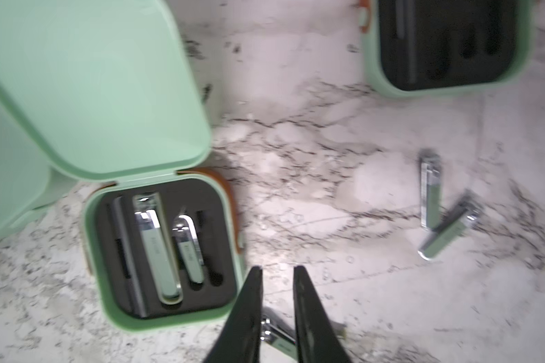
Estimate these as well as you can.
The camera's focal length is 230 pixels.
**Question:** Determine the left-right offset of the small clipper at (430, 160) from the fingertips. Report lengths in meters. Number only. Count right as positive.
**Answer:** 0.117

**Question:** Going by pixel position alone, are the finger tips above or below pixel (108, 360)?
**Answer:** above

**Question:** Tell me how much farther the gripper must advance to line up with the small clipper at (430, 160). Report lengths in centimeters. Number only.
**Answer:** 9.8

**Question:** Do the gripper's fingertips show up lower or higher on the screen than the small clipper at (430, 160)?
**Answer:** lower

